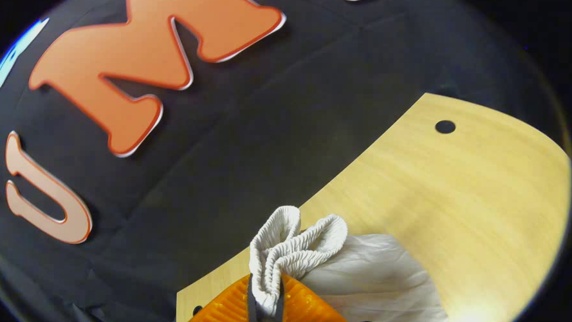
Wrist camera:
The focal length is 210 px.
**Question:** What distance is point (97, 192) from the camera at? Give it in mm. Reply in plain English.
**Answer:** The estimated depth of point (97, 192) from the camera is 324 millimeters.

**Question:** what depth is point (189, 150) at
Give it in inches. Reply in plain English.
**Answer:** Point (189, 150) is at a depth of 15.1 inches.

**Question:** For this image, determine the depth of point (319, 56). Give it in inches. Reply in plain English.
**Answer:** The camera is separated from point (319, 56) by 15.6 inches.

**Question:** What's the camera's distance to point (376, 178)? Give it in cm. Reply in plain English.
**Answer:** The camera is separated from point (376, 178) by 38.7 centimeters.

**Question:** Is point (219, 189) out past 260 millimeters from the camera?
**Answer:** yes

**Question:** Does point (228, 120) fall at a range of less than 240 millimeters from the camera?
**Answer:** no

